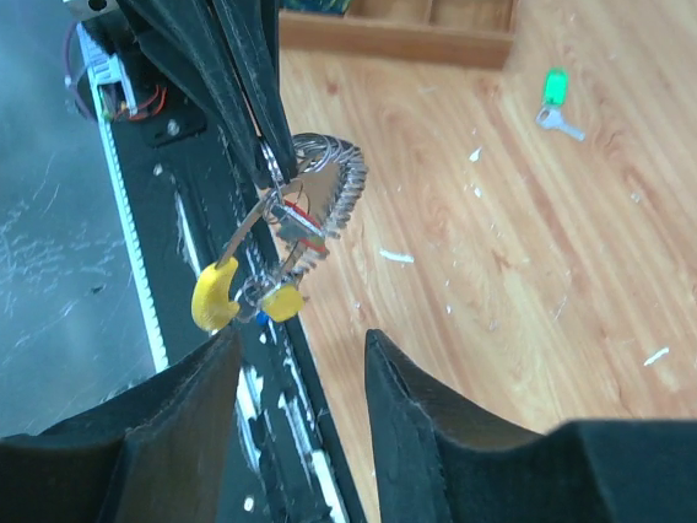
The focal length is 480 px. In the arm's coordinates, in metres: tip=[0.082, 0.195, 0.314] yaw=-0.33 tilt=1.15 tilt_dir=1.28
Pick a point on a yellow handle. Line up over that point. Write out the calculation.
Yellow handle: at (215, 308)
Spot straight below the gripper: (340, 391)
Gap right in the image ~ -0.041 m
Gap up in the image ~ 0.020 m
Image right, in the arm's axes = (cos(yaw), sin(yaw)) = (cos(-0.33), sin(-0.33)) = (0.946, -0.324)
Image up, in the arm's axes = (-sin(yaw), cos(yaw)) = (0.324, 0.946)
Move = gap right * image right + gap up * image up = -0.041 * (0.946, -0.324) + 0.020 * (0.324, 0.946) = (-0.032, 0.032) m
Target = tip + move = (0.082, 0.195) + (-0.032, 0.032) = (0.050, 0.227) m
Distance to move = sqrt((-0.032)**2 + 0.032**2) = 0.045 m
Already lined up (within 0.02 m)? 0.045 >= 0.02, so no
